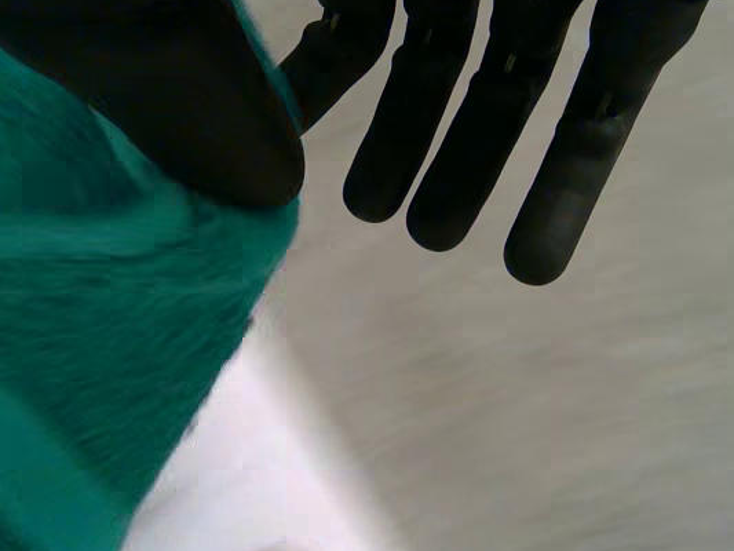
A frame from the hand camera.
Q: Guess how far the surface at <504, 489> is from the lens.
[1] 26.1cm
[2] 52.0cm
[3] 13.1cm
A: 2
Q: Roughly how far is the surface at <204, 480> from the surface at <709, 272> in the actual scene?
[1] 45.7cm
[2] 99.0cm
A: 1
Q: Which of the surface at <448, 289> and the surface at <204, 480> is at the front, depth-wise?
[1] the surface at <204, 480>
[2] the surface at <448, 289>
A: 1
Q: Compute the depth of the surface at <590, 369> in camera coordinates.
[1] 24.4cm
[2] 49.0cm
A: 2
